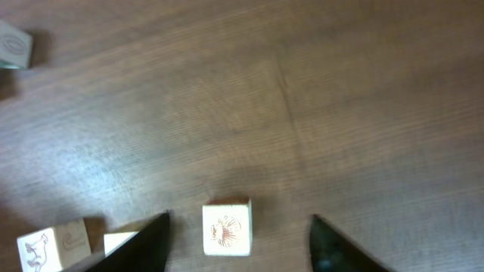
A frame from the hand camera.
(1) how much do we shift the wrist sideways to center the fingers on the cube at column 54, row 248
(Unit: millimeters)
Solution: left: 125
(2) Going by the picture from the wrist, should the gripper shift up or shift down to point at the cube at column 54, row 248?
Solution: down
